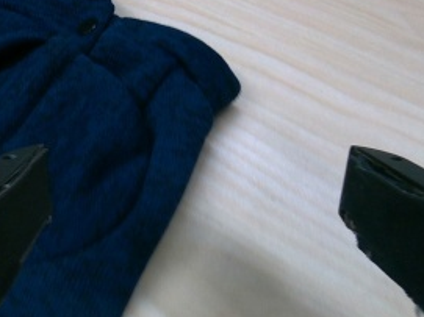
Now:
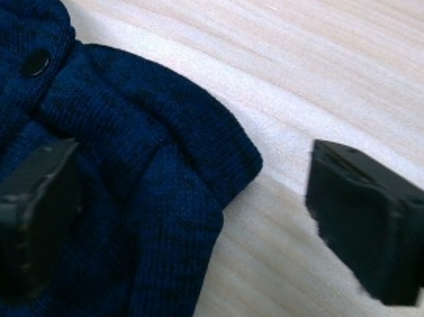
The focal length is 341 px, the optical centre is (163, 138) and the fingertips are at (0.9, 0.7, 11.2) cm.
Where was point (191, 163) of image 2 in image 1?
[193, 78]
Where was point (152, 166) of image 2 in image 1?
[167, 80]
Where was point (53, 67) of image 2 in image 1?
[99, 28]
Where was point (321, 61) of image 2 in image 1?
[286, 34]
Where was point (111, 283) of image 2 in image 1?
[135, 154]
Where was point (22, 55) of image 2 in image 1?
[77, 22]
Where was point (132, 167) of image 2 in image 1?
[153, 79]
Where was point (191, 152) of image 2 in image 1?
[193, 72]
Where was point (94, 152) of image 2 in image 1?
[127, 74]
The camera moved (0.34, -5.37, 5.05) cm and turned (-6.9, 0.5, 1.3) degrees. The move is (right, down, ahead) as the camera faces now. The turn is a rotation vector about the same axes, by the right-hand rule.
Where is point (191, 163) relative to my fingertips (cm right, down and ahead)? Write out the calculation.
In image 1: (193, 78)
Lens distortion: small
Without the rotation = (193, 78) rotated by (6.9, -0.5, -1.3) degrees = (189, 34)
Shift in y = 34 - 163 = -129 px
Pixels from centre = 34 - 138 = -104 px
Depth = (focal length · move down - pixels from centre · move ahead) / shift = (341 · (-5.37) - (-104) · 5.05) / (-129) = (-1831.17 - (-525.2)) / (-129) = -1305.97 / (-129) = 10.1 cm
Right of the camera = (x - centre x) · depth / focal length = (191 - 163) · 10.1 / 341 = 0.8 cm
Down from the camera = (y - centre y) · depth / focal length = (163 - 138) · 10.1 / 341 = 0.7 cm
Offset = (right, down, depth) - fingertips = (0.8, 0.7, 10.1) - (0.9, 0.7, 11.2) = (-0.1, 0.0, -1.1) cm
Between the fingers? yes
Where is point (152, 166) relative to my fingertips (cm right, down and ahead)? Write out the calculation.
In image 1: (167, 80)
Lens distortion: small
Without the rotation = (167, 80) rotated by (6.9, -0.5, -1.3) degrees = (162, 37)
Shift in y = 37 - 166 = -129 px
Pixels from centre = 37 - 138 = -101 px
Depth = (focal length · move down - pixels from centre · move ahead) / shift = (341 · (-5.37) - (-101) · 5.05) / (-129) = (-1831.17 - (-510.05)) / (-129) = -1321.12 / (-129) = 10.2 cm
Right of the camera = (x - centre x) · depth / focal length = (152 - 163) · 10.2 / 341 = -0.3 cm
Down from the camera = (y - centre y) · depth / focal length = (166 - 138) · 10.2 / 341 = 0.8 cm
Offset = (right, down, depth) - fingertips = (-0.3, 0.8, 10.2) - (0.9, 0.7, 11.2) = (-1.2, 0.1, -1.0) cm
Between the fingers? yes
